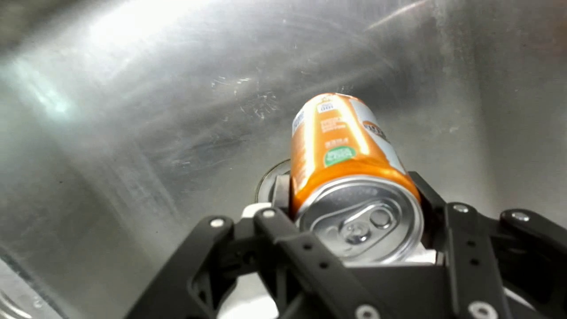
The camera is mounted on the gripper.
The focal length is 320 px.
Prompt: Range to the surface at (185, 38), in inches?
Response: 10.7in

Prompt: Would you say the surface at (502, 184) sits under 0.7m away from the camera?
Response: Yes

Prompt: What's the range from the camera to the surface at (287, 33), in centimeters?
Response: 27.0cm

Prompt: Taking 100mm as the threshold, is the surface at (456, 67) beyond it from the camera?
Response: Yes

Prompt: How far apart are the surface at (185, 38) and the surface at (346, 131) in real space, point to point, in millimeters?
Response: 184mm

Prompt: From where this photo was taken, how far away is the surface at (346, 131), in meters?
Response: 0.157m

